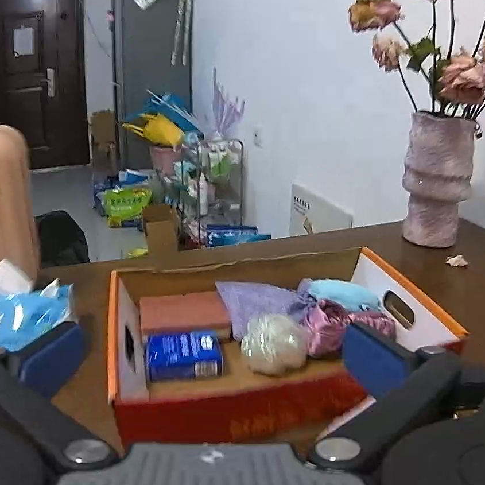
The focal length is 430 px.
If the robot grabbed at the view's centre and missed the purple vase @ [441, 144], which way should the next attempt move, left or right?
right
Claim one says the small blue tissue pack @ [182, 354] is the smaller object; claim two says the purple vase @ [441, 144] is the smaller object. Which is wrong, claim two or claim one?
claim two
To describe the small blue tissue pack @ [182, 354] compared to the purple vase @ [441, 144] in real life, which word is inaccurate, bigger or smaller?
bigger
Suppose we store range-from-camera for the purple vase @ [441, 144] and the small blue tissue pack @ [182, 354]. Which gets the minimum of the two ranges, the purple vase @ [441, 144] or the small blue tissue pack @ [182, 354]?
the small blue tissue pack
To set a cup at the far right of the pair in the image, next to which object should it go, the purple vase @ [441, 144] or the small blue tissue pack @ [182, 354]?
the purple vase
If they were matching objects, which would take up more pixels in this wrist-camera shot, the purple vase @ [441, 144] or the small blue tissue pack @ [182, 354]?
the small blue tissue pack
